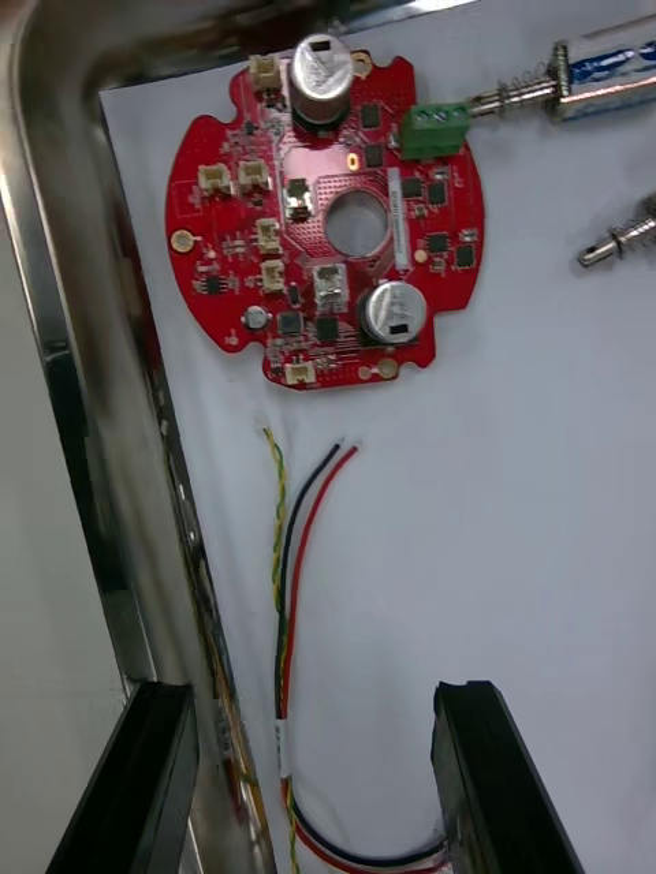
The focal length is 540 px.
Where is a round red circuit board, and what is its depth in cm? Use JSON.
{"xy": [308, 246], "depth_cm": 15.3}
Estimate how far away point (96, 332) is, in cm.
15.3
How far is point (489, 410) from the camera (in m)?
0.163
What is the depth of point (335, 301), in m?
0.155
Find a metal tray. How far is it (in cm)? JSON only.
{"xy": [67, 410], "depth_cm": 14.9}
